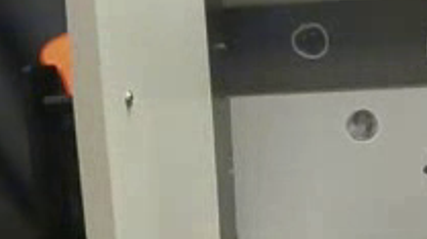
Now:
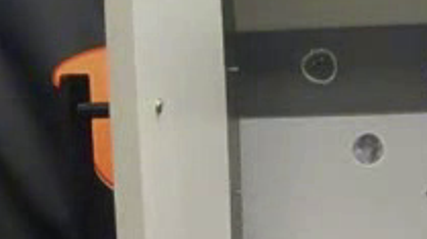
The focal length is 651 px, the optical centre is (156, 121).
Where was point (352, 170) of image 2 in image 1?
[346, 147]
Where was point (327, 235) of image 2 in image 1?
[321, 216]
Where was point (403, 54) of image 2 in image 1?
[397, 27]
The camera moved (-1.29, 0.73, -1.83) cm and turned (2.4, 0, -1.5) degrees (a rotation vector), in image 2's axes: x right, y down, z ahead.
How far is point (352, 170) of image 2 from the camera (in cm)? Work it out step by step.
In image 1: (346, 147)
Lens distortion: too large to triangulate
Depth by eye ~ 74.5 cm
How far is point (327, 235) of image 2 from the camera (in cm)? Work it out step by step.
In image 1: (321, 216)
Lens distortion: too large to triangulate
Depth by eye ~ 75.7 cm
